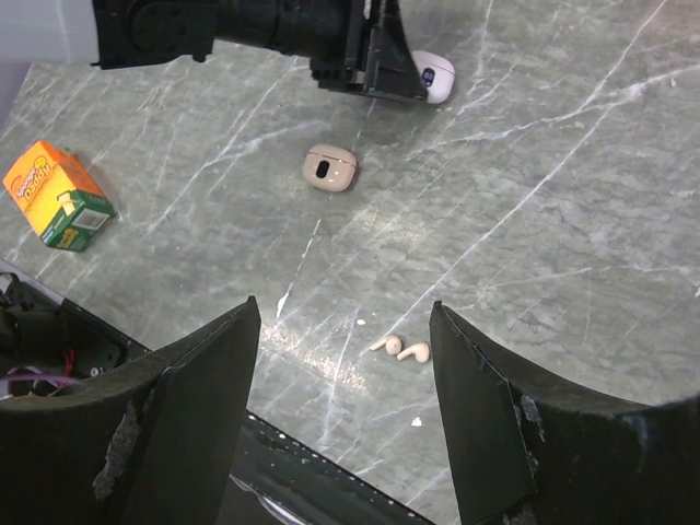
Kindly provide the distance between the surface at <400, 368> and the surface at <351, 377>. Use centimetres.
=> about 5.0 centimetres
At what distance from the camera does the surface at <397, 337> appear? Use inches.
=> about 16.1 inches
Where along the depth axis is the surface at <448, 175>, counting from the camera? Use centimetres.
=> about 42.3 centimetres
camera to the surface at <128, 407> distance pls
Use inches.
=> about 2.7 inches
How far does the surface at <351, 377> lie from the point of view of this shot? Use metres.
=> about 0.421 metres
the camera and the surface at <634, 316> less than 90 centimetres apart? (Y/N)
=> Y
